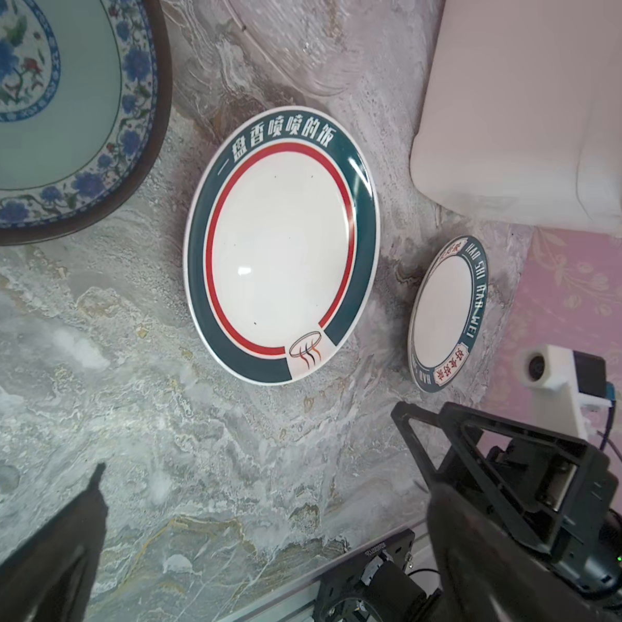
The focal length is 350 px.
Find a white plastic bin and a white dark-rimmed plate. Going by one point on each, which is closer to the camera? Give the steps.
White plastic bin: pixel (579, 107), depth ≈ 23.3 cm
White dark-rimmed plate: pixel (448, 312), depth ≈ 44.1 cm
Comparison: 23.3 < 44.1
Closer to the camera: white plastic bin
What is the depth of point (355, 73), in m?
0.271
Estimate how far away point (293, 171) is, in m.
0.247
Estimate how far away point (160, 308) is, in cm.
21.5
